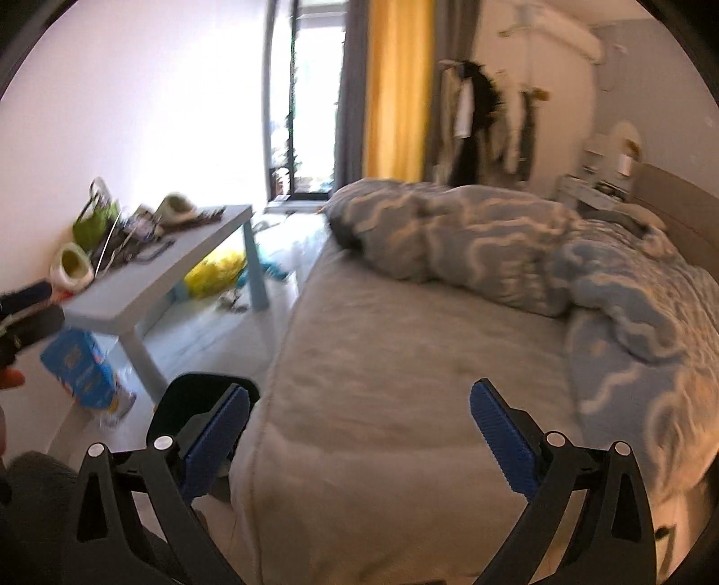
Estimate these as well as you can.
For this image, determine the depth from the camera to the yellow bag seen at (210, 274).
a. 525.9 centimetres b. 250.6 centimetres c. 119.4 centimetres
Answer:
c
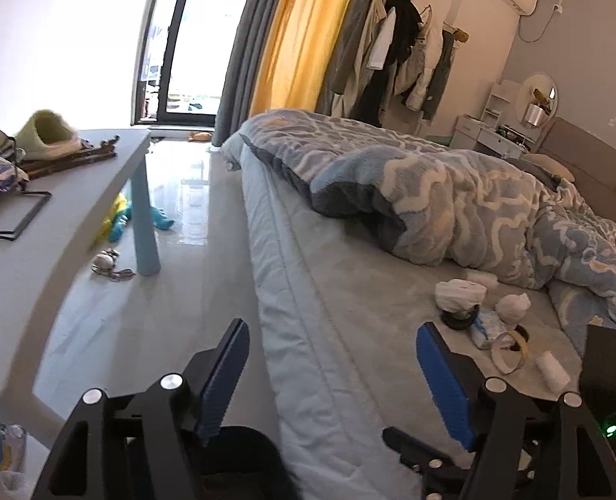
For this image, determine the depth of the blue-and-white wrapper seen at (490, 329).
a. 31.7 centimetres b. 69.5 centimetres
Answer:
a
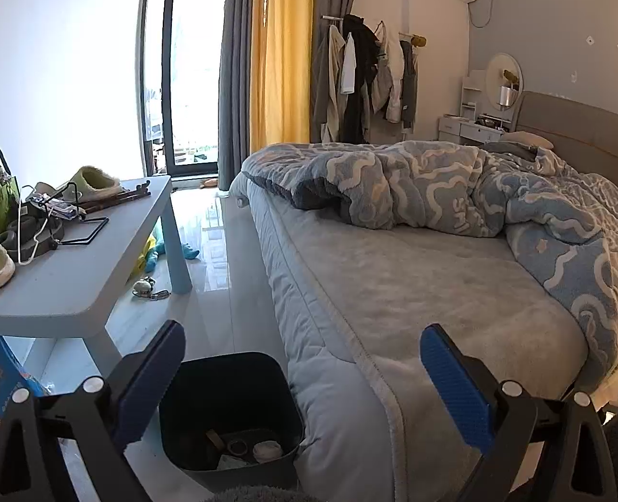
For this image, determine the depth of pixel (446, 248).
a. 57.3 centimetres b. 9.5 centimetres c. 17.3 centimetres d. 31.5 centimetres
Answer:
a
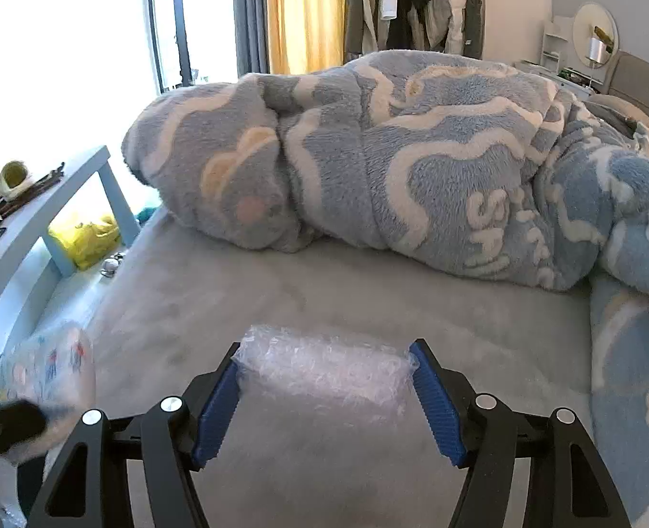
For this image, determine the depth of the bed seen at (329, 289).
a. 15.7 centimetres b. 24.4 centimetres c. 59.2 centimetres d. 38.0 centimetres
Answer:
b
